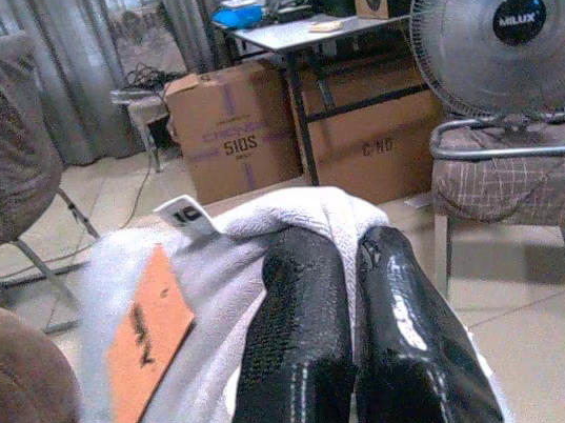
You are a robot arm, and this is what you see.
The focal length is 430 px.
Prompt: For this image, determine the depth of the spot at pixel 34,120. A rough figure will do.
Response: The camera is 1.23 metres from the spot at pixel 34,120.

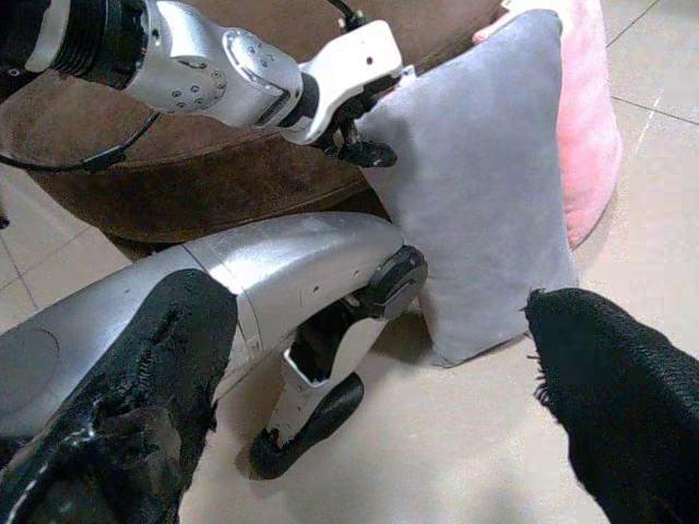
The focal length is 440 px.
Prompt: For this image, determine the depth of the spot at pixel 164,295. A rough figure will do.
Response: The camera is 0.08 metres from the spot at pixel 164,295.

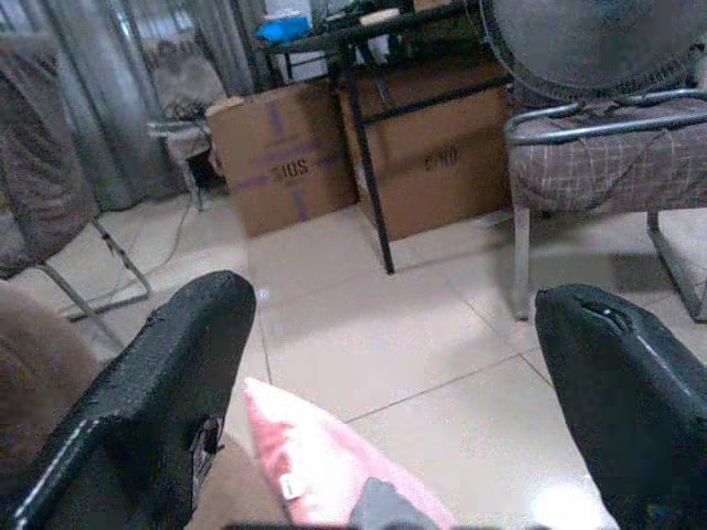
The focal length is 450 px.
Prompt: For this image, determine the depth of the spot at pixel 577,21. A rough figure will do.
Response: The camera is 0.81 metres from the spot at pixel 577,21.

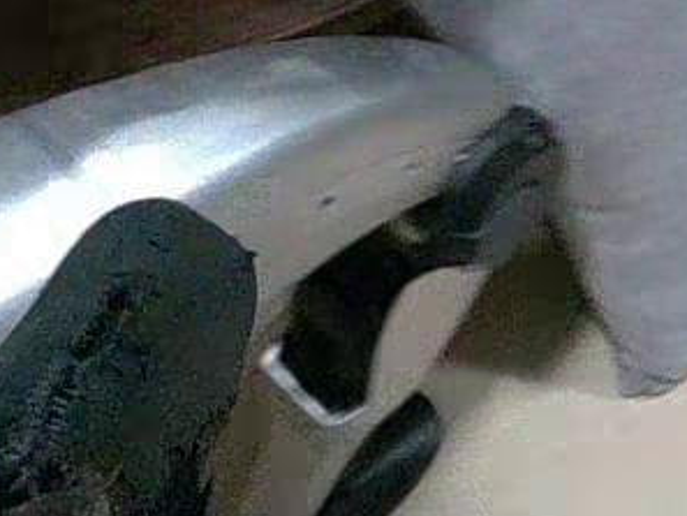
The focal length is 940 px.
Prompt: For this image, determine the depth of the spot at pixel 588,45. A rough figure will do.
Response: The camera is 0.45 metres from the spot at pixel 588,45.

